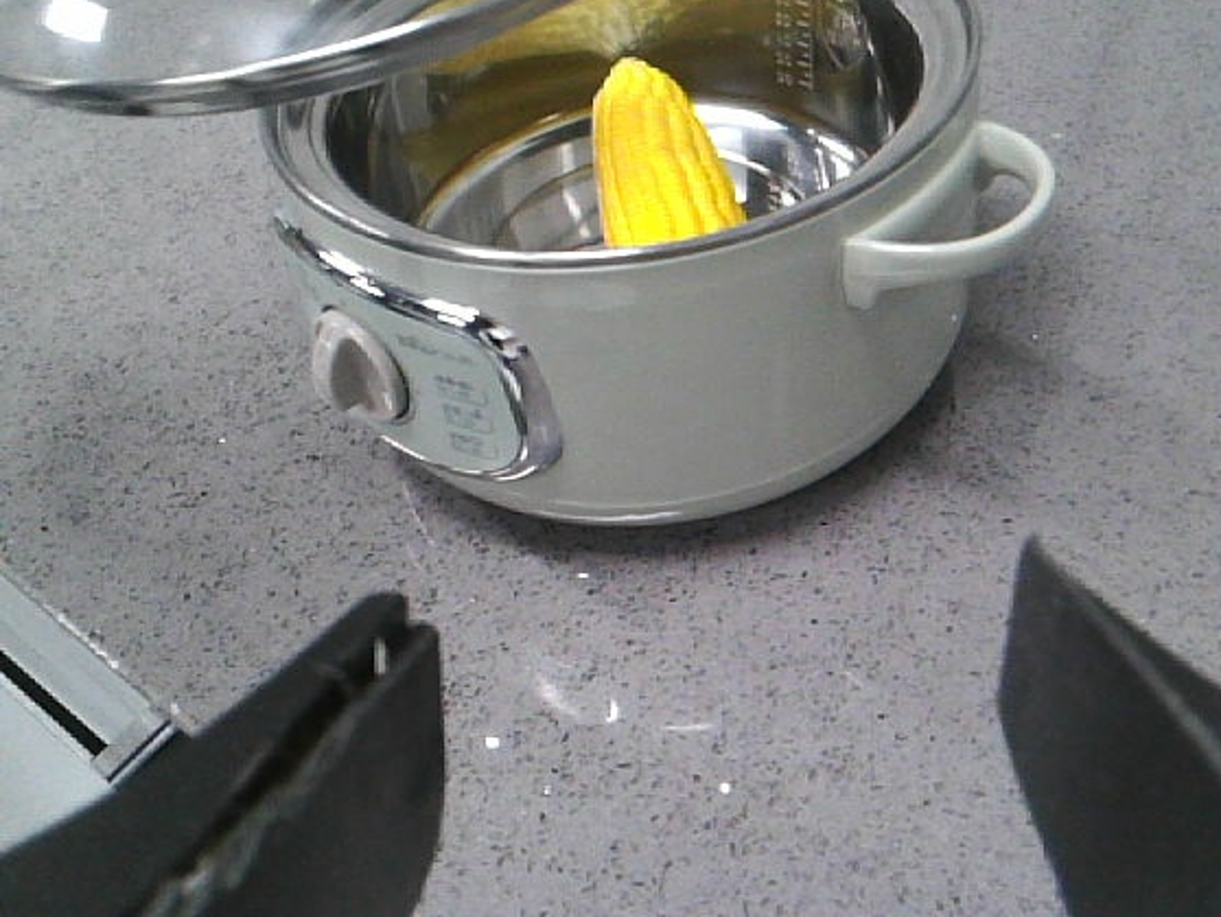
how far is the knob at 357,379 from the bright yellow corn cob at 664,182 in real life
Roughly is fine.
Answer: 12 cm
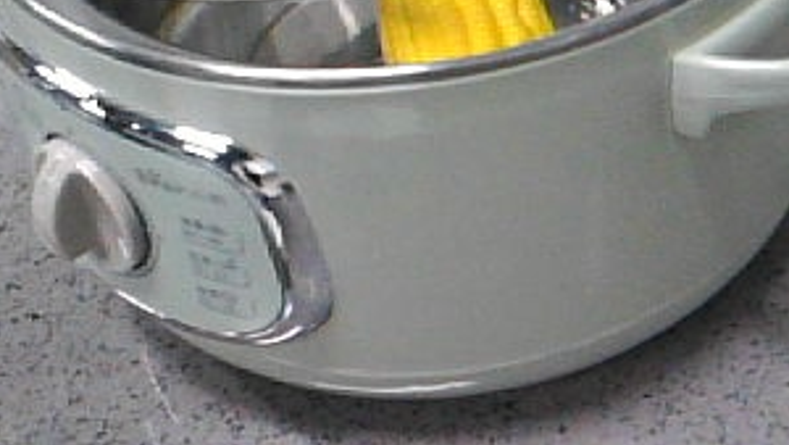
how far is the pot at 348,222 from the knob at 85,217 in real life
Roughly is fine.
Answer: 7 cm
